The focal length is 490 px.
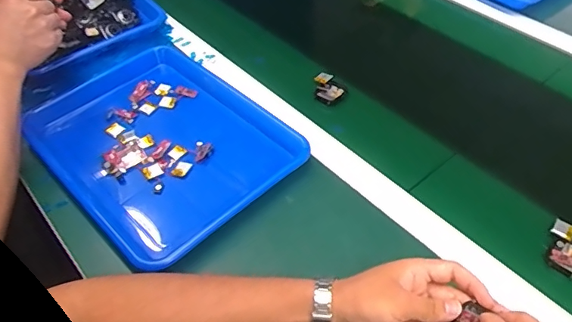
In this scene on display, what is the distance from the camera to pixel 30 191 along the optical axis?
0.581 meters

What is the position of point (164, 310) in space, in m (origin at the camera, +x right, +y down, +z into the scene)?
(-0.103, 0.126, 0.411)

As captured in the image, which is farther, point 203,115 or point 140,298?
point 203,115

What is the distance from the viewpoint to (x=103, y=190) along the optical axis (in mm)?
578

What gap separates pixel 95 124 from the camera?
66.8 cm

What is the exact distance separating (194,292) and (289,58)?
1.363 feet

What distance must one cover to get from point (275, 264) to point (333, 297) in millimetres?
116

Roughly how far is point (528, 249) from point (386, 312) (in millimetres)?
214

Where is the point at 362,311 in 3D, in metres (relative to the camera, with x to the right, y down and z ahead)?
(0.063, 0.125, 0.403)

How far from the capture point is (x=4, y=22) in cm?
58.0

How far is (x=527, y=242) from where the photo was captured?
1.713ft

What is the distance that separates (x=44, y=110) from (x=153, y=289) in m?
0.360

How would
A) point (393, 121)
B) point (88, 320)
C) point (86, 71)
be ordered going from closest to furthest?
point (88, 320) < point (393, 121) < point (86, 71)

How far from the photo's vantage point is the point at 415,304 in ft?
1.338

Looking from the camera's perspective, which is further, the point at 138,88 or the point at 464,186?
the point at 138,88

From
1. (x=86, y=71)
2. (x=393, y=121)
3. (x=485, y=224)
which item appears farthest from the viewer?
(x=86, y=71)

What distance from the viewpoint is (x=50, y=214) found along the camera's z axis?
1.849 ft

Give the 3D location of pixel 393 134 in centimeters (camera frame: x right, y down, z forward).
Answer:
(14.1, -3.4, 63.8)

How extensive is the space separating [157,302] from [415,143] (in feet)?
1.229

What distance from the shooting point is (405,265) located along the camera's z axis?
43.4 centimetres

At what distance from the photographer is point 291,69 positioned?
0.721 metres

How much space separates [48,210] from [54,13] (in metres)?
0.259
